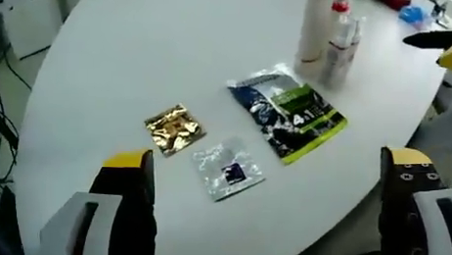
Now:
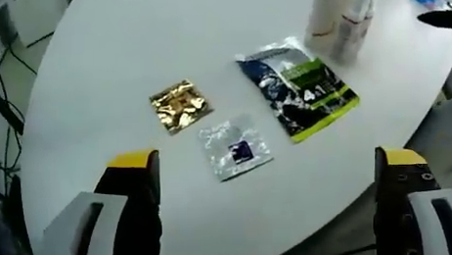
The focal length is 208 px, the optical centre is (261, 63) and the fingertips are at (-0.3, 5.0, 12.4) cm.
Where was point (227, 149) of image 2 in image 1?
[220, 171]
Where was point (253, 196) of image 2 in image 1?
[246, 215]
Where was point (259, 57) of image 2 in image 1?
[250, 83]
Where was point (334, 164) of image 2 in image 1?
[323, 183]
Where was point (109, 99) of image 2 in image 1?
[104, 119]
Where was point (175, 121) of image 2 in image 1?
[170, 144]
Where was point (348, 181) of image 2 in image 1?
[338, 200]
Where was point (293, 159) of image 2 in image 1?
[284, 179]
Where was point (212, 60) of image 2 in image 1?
[205, 85]
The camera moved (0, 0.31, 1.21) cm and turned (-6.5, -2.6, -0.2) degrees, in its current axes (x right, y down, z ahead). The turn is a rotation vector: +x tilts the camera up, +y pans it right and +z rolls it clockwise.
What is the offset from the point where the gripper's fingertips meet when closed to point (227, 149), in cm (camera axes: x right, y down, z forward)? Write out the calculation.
In image 1: (220, 171)
Lens distortion: too large to triangulate
Estimated depth ≈ 20.5 cm
Right of the camera ≈ -3.6 cm
Down from the camera ≈ 9.1 cm
From the fingertips = (right, down, depth) − fingertips = (-3.6, 9.1, 20.5) − (-0.3, 5.0, 12.4) = (-3.3, 4.1, 8.1) cm
Between the fingers? no
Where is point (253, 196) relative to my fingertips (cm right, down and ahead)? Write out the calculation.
In image 1: (246, 215)
Lens distortion: too large to triangulate
Estimated depth ≈ 16.9 cm
Right of the camera ≈ -0.8 cm
Down from the camera ≈ 12.7 cm
From the fingertips = (right, down, depth) − fingertips = (-0.8, 12.7, 16.9) − (-0.3, 5.0, 12.4) = (-0.5, 7.7, 4.5) cm
Between the fingers? no
